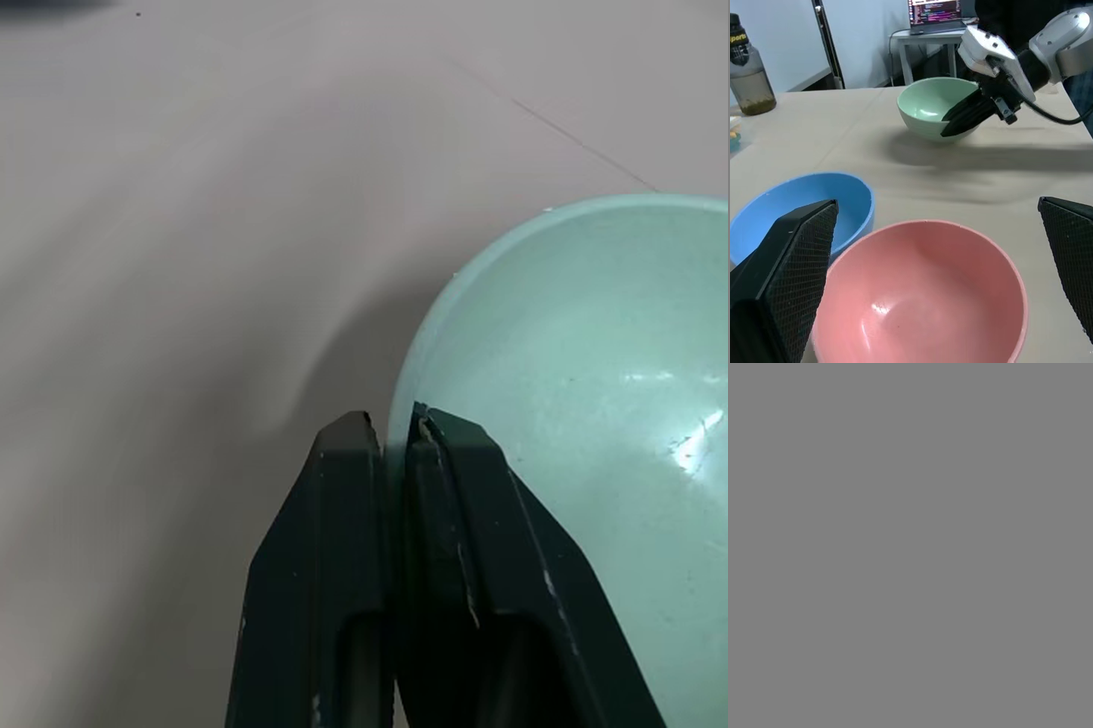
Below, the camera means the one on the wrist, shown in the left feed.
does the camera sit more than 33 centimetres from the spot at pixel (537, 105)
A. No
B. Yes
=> A
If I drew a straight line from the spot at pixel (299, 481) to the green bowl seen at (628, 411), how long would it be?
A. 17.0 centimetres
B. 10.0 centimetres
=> B
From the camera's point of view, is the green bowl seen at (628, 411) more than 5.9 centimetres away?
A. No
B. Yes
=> B
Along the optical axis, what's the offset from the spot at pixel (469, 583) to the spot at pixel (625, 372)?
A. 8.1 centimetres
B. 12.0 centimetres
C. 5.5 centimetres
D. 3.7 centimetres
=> A
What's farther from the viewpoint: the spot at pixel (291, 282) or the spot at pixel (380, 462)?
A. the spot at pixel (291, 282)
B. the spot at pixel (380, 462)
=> A
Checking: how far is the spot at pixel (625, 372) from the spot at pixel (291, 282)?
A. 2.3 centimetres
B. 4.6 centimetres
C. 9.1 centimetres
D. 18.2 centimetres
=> C
